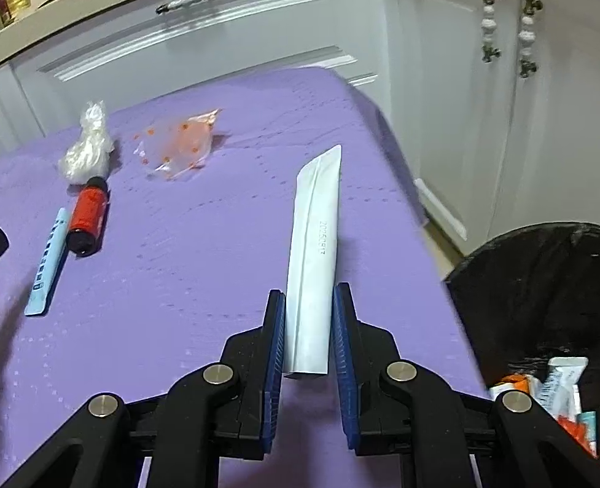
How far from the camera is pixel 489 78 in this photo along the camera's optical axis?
51.1cm

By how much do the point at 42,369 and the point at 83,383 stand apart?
35mm

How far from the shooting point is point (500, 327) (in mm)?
321

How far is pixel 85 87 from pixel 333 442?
0.785m

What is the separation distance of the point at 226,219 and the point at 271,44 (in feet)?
2.049

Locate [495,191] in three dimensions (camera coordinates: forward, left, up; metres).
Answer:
(0.624, -0.361, 0.091)

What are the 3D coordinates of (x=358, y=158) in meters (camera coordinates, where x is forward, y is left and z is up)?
(0.251, -0.040, 0.058)

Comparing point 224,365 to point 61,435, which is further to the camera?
point 224,365

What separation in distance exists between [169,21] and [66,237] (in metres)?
0.588

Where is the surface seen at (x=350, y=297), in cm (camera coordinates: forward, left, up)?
(11.2, -1.5, -1.6)

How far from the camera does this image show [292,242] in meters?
0.136

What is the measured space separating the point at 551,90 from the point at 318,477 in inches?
20.61

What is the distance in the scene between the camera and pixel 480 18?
0.457 m

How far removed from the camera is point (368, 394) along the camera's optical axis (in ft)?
0.250

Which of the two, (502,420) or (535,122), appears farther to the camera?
(535,122)

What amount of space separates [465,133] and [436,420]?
0.692m

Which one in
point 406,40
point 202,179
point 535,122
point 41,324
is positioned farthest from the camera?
point 406,40

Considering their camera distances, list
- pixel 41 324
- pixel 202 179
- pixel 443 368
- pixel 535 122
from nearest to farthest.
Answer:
1. pixel 443 368
2. pixel 41 324
3. pixel 202 179
4. pixel 535 122

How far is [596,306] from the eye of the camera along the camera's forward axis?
283mm

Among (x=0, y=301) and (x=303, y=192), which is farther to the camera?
(x=0, y=301)

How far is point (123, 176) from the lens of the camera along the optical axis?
290mm

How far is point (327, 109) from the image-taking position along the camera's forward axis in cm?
30.9

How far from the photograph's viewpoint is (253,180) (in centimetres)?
25.0
